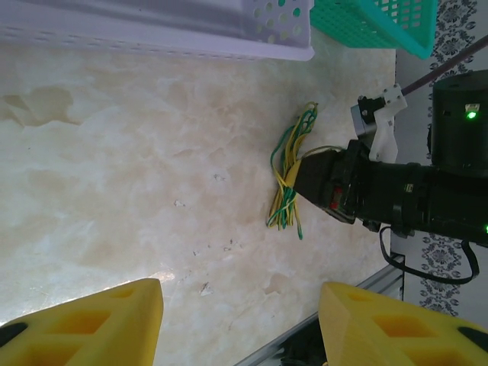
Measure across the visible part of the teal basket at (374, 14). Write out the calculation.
Real span ≈ 15.6 cm
Opposite edges: (319, 29), (435, 29)
Span in pixels = 435 − 319 = 116 px
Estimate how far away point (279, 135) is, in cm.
36.5
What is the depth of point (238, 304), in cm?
33.8
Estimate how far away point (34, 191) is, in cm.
20.3
